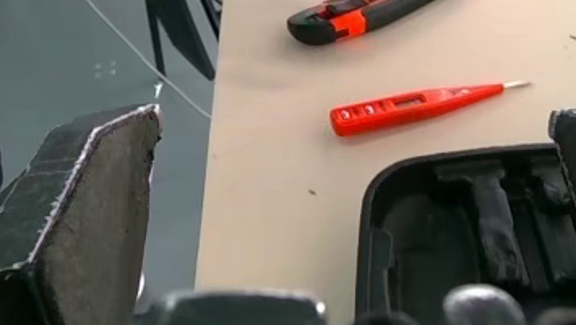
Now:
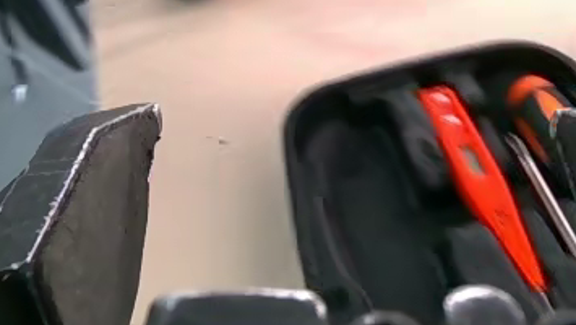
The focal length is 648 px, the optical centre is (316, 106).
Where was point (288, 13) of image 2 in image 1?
[398, 77]
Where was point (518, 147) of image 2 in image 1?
out of view
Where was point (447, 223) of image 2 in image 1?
hidden
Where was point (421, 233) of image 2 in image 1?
hidden
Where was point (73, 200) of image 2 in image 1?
on the gripper
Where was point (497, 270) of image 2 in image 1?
out of view
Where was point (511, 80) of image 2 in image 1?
out of view
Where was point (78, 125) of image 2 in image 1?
on the gripper
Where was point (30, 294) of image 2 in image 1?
on the gripper
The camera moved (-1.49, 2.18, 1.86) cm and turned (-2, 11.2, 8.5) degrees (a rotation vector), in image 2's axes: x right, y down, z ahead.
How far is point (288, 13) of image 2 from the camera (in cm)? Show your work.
Match in image 1: (398, 77)
Lens distortion: small
With the camera's turn undone = (398, 77) rotated by (2, -11.2, -8.5) degrees = (264, 52)
Parallax in y = 52 − 13 = 39 px
Pixels from centre = 52 − 106 = -54 px
Depth = (focal length × move down − pixels from centre × move ahead) ÷ parallax = (648 × 2.18 − (-54) × 1.86) ÷ 39 = (1412.64 − (-100.44)) ÷ 39 = 1513.08 ÷ 39 = 38.8 cm
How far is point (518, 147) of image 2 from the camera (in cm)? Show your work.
Match in image 1: out of view, so can't triangulate
Estimated depth ≈ 27.2 cm
